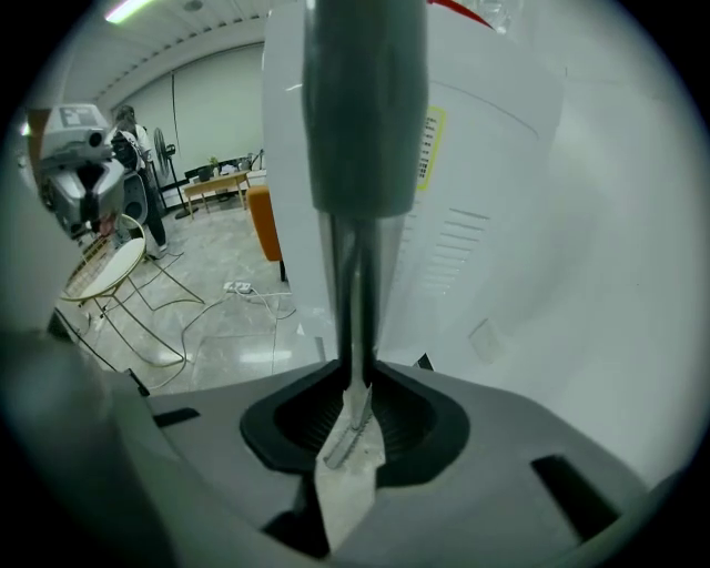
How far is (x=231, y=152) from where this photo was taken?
2051 millimetres

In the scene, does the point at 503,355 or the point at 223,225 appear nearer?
the point at 503,355

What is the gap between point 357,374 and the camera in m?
0.097

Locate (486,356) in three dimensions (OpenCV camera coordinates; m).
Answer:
(0.354, 0.218, 0.370)

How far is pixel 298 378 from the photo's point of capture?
7.5cm

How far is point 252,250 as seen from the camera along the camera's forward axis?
1.217 metres

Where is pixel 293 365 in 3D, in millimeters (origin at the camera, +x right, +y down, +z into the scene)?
(-273, 371, 635)

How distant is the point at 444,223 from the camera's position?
0.512ft

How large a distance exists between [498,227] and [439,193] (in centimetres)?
8.8

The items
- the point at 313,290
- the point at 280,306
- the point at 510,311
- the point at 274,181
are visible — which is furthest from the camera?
the point at 280,306

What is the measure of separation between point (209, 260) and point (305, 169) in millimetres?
1508

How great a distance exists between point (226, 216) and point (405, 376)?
2.488 metres

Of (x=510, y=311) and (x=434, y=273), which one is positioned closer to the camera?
(x=434, y=273)

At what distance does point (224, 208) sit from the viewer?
197.8cm

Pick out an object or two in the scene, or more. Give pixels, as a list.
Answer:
- tall white water dispenser [488,223]
- thicker dark grey grip sleeve [366,105]
- grey-handled broom [357,301]

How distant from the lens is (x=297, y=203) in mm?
150

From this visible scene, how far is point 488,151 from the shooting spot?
0.101 metres

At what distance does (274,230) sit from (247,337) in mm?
541
